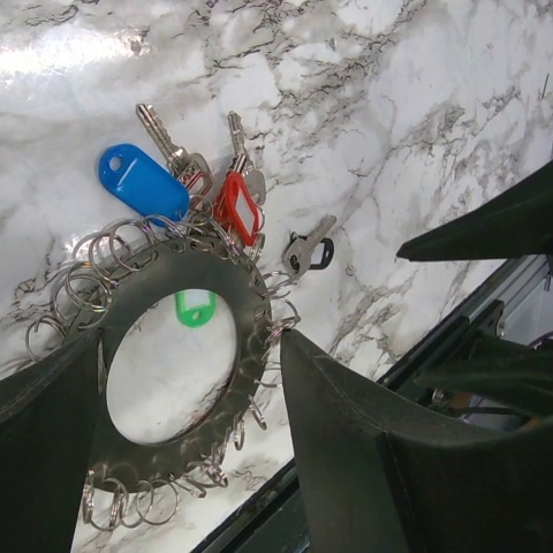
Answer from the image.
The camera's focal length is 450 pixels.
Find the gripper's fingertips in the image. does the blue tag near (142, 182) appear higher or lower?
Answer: higher
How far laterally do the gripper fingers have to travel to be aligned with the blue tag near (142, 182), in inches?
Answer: 1 to the left
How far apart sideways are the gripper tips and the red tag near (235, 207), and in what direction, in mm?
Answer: 18 to the right
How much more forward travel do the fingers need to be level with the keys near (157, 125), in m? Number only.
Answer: 0.10
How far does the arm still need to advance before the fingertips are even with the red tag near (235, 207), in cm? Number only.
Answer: 9
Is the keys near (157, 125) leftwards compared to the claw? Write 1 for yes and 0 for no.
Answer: 1
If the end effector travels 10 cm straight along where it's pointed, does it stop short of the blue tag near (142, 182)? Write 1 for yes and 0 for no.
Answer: 0
